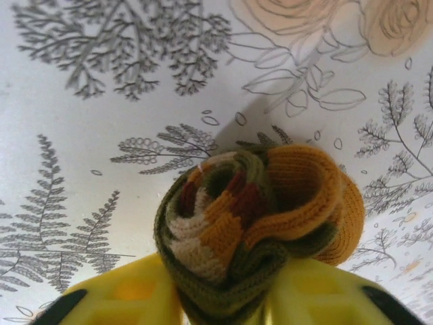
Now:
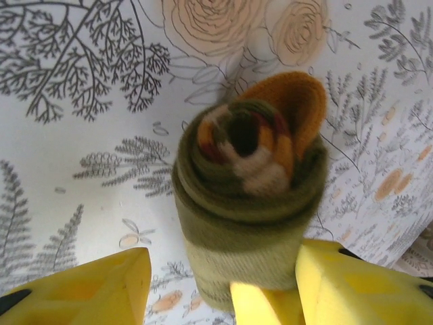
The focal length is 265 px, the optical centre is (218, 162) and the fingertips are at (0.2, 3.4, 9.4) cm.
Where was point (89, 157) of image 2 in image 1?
[129, 141]
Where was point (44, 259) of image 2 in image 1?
[77, 239]
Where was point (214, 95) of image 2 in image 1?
[278, 85]
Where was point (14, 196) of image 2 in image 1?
[51, 173]
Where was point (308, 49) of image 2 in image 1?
[410, 35]
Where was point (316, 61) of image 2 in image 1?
[419, 52]
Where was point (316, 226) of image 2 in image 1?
[377, 250]
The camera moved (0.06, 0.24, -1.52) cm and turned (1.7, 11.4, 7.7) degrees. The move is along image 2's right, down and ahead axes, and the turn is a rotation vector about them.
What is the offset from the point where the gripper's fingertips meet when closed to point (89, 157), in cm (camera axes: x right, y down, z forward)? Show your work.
Match in image 1: (129, 141)
Lens distortion: small
With the camera's turn undone = (129, 141) rotated by (-1.7, -11.4, -7.7) degrees = (64, 164)
Shift in x = 64 - 89 = -25 px
Pixels from centre = 64 - 218 = -154 px
Depth = (focal length × move right - pixels from centre × move ahead) / shift = (265 × 0.06 - (-154) × (-1.52)) / (-25) = (15.9 - 234.08) / (-25) = -218.18 / (-25) = 8.7 cm
Right of the camera = (x - centre x) × depth / focal length = (89 - 218) × 8.7 / 265 = -4.2 cm
Down from the camera = (y - centre y) × depth / focal length = (157 - 162) × 8.7 / 265 = -0.2 cm
Offset = (right, down, depth) - fingertips = (-4.2, -0.2, 8.7) - (0.2, 3.4, 9.4) = (-4.4, -3.6, -0.7) cm
Would the fingertips close on that exact spot? no
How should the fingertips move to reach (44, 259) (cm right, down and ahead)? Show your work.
Match in image 1: (77, 239)
Lens distortion: small
With the camera's turn undone = (77, 239) rotated by (-1.7, -11.4, -7.7) degrees = (13, 284)
Shift in x = 13 - 44 = -31 px
Pixels from centre = 13 - 218 = -205 px
Depth = (focal length × move right - pixels from centre × move ahead) / shift = (265 × 0.06 - (-205) × (-1.52)) / (-31) = (15.9 - 311.6) / (-31) = -295.7 / (-31) = 9.5 cm
Right of the camera = (x - centre x) × depth / focal length = (44 - 218) × 9.5 / 265 = -6.2 cm
Down from the camera = (y - centre y) × depth / focal length = (259 - 162) × 9.5 / 265 = 3.5 cm
Offset = (right, down, depth) - fingertips = (-6.2, 3.5, 9.5) - (0.2, 3.4, 9.4) = (-6.4, 0.1, 0.1) cm
Would the fingertips close on that exact spot? no
